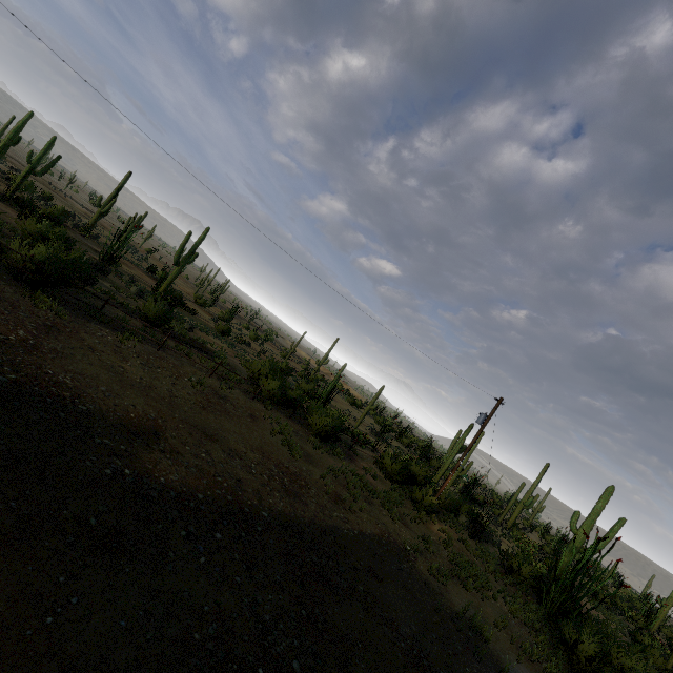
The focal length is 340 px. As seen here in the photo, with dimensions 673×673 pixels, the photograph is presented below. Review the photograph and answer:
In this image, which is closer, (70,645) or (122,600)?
(70,645)

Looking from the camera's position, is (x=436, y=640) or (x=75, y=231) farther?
(x=75, y=231)

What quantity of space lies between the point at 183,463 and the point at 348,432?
805 inches

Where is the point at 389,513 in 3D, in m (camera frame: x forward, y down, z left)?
(14.86, 7.82, -2.34)

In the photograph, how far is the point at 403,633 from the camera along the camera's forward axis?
7465 millimetres

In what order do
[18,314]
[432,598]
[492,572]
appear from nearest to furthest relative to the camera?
[18,314] < [432,598] < [492,572]

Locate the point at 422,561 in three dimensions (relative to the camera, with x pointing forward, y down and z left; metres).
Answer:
(12.77, 8.52, -3.25)

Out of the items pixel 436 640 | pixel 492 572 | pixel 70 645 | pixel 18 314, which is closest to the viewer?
pixel 70 645

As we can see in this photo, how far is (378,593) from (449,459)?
2547 cm

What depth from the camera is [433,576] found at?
12.0 meters

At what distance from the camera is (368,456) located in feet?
75.9

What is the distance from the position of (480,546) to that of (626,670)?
7281mm

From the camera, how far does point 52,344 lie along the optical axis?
8656 mm

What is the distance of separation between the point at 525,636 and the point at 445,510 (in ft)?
32.7

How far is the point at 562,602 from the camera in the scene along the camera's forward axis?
16.5 m

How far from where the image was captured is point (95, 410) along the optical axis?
7.19 metres

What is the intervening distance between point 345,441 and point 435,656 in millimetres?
14003

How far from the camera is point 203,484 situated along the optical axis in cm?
745

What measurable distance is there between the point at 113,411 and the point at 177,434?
1671mm

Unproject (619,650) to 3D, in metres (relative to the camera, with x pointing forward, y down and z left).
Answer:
(14.44, 13.47, -12.16)

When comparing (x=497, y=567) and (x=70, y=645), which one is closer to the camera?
(x=70, y=645)

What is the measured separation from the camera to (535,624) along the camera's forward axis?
14.6 metres

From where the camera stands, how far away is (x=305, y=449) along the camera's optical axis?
15.5m
